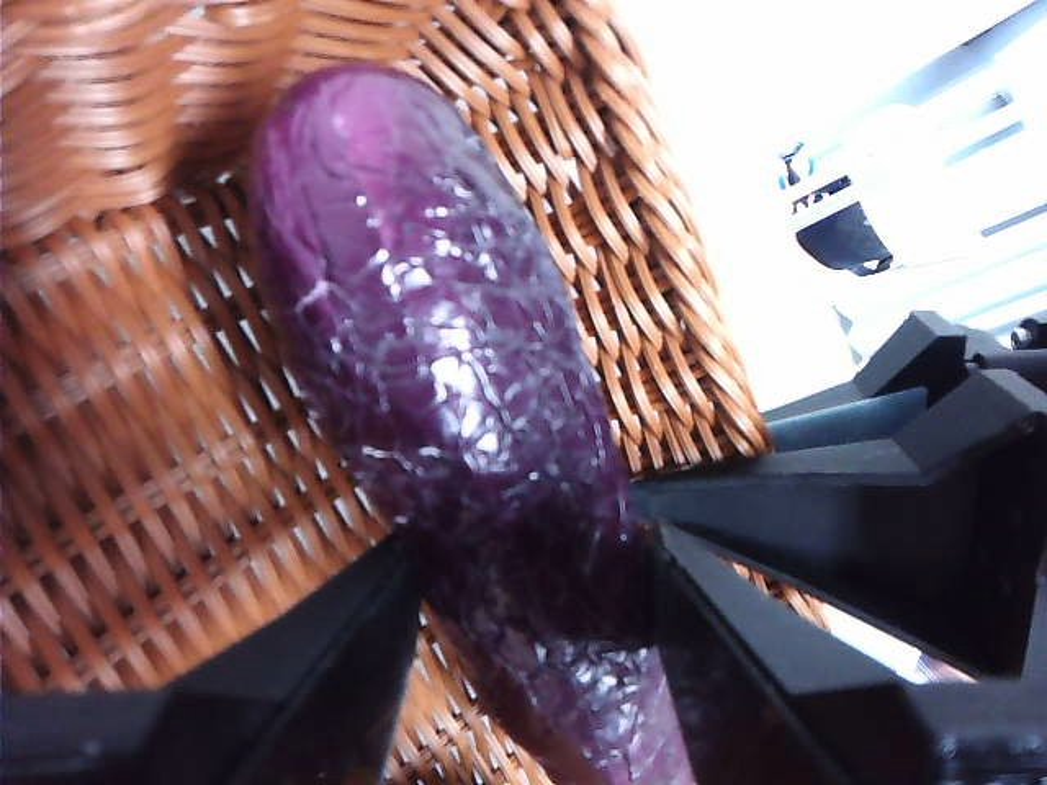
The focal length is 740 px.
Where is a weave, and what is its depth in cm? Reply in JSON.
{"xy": [148, 475], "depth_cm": 15.1}
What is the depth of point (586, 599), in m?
0.115
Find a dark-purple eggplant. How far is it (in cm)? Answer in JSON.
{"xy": [442, 358], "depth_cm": 9.9}
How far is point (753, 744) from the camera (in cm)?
8.5
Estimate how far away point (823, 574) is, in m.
0.161
